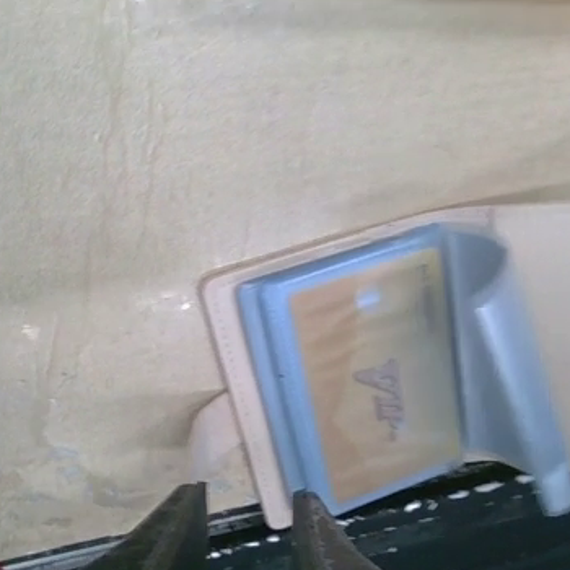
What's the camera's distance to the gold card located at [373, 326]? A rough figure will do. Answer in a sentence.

I'd say 0.24 m.

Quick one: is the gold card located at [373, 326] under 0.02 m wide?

No

